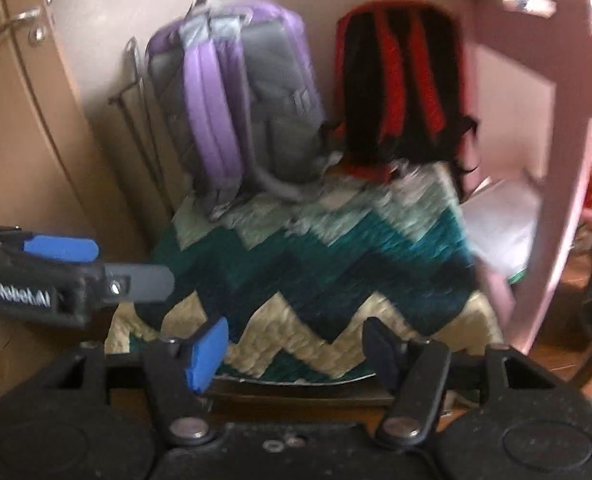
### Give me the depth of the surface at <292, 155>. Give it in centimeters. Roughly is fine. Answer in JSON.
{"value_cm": 72}

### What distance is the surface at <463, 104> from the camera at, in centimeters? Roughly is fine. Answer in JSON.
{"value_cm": 65}

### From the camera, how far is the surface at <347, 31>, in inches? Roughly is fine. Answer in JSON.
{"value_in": 25}

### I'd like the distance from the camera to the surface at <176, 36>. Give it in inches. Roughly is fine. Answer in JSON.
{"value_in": 22}

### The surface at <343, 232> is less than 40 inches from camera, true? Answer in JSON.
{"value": true}

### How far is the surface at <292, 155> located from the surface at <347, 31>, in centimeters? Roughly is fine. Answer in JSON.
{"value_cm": 29}

